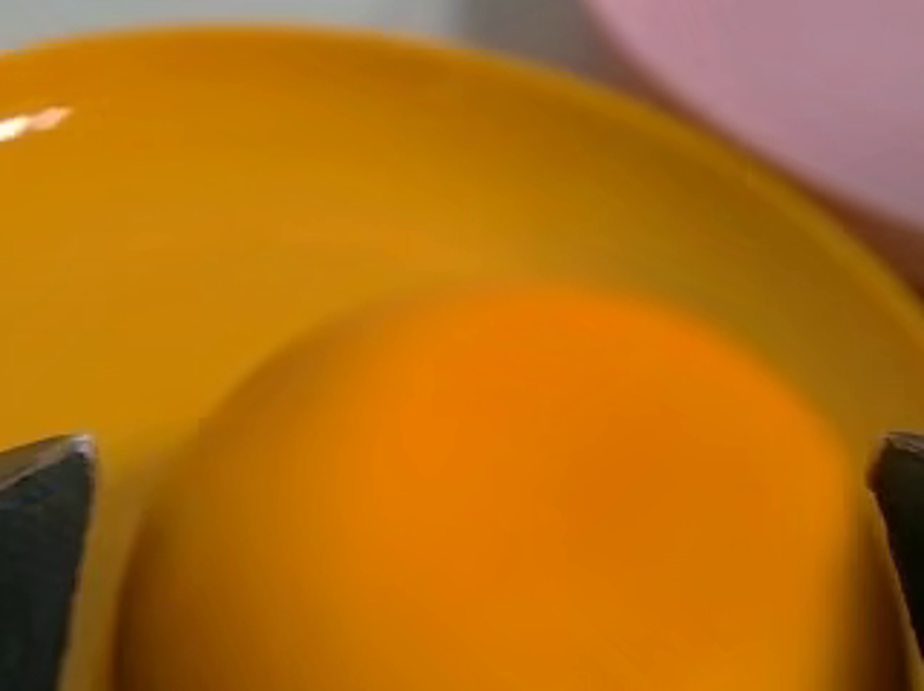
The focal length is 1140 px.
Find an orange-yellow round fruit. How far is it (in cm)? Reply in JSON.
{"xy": [510, 660], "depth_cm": 7.7}
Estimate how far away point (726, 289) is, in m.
0.176
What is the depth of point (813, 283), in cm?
17.0
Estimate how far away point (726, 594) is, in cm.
8.4
